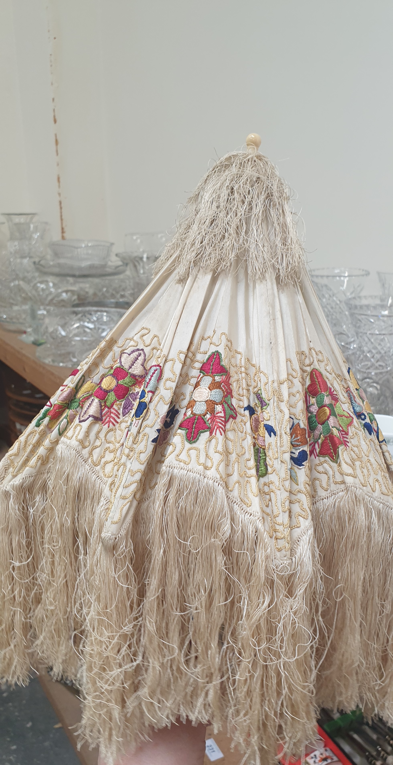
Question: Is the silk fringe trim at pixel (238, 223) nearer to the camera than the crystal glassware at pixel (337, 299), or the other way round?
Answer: silk fringe trim

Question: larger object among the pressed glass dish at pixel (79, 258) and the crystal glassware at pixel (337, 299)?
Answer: pressed glass dish

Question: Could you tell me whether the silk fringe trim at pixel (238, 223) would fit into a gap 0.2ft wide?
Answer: No.

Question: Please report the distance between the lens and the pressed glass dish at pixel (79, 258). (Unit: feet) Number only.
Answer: 6

